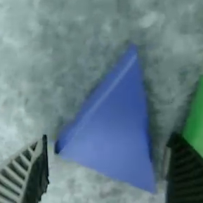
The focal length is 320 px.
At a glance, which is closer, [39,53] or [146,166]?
[39,53]

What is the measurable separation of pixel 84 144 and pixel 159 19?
0.048 m

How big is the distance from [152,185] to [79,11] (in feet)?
0.246

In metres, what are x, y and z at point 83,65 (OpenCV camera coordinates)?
(-0.006, -0.012, 0.102)

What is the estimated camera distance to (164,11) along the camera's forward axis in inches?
3.68

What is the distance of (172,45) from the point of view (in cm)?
10.0

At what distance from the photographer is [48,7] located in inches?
3.54

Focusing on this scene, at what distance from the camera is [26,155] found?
110 mm

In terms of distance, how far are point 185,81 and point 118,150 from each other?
0.033 meters

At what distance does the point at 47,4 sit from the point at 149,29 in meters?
0.031

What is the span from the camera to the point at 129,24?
3.73 inches

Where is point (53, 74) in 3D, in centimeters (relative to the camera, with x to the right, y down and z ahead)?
(-1.6, -0.9, 10.3)

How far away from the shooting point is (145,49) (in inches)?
3.95

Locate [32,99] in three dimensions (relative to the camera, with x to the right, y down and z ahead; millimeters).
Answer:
(-24, -1, 108)

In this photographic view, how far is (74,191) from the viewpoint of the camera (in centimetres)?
13.9

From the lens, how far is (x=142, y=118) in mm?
106

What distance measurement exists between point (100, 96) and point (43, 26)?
0.090 ft

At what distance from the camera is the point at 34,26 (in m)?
0.093

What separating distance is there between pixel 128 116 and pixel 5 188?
0.147 feet

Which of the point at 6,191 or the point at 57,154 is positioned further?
the point at 57,154
